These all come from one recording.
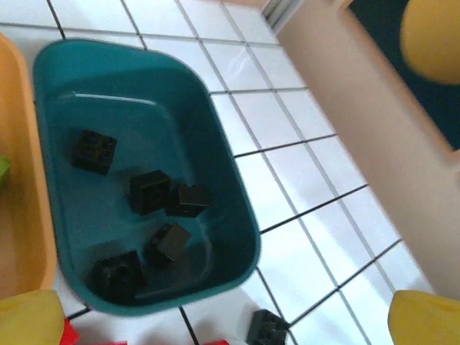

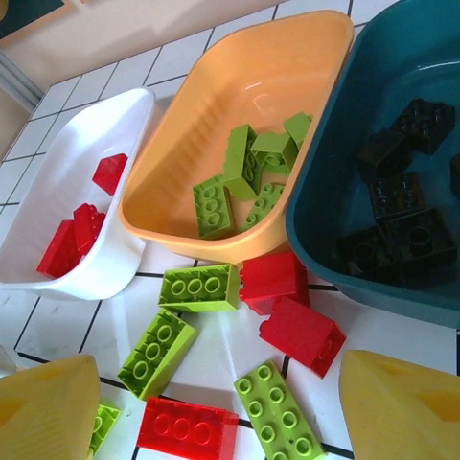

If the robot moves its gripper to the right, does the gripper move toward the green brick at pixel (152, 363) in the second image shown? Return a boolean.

False

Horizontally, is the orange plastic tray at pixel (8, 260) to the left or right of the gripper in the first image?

left

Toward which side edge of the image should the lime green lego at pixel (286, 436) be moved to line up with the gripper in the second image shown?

left

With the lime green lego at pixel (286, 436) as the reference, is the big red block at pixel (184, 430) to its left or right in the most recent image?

left

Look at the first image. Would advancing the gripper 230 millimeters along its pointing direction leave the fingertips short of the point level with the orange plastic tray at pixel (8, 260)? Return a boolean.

False

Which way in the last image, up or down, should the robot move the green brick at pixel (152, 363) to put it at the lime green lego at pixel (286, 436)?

down

